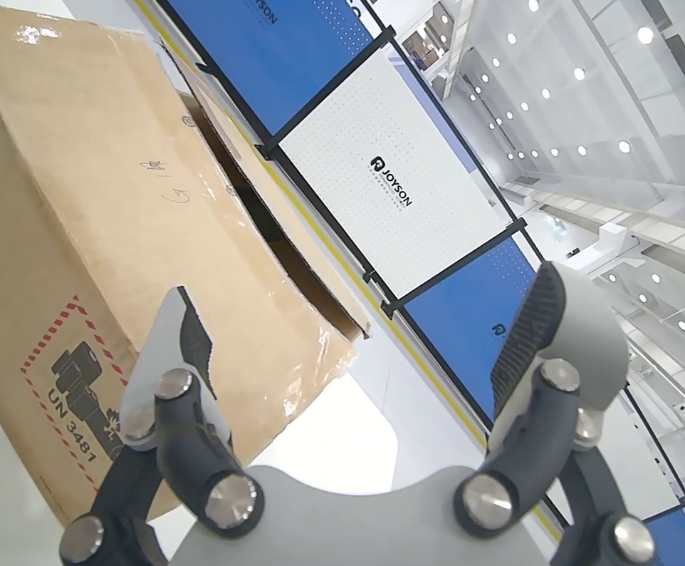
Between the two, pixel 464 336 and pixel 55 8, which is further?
pixel 464 336

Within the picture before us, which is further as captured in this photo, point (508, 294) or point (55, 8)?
point (508, 294)

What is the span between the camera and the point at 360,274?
2.538 m

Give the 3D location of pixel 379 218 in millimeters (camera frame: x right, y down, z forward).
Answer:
(241, -399, 2447)

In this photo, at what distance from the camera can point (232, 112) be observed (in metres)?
2.315

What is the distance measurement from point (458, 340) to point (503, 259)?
709mm

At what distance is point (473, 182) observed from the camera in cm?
219.5

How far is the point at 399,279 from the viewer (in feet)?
8.431

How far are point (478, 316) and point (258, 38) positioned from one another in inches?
97.54

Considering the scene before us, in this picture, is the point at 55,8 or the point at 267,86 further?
the point at 267,86

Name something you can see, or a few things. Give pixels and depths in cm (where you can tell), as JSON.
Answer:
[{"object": "white table", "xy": [372, 423], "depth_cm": 58.1}, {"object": "brown cardboard box", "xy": [73, 175]}]

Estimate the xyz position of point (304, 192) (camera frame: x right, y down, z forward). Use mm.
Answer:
(-303, -604, 2527)

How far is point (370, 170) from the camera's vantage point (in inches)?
92.26

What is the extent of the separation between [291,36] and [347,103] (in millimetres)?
569

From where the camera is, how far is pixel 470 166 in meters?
2.165

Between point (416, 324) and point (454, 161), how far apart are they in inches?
48.70

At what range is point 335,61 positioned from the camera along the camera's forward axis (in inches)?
84.70

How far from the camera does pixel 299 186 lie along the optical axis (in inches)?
99.29
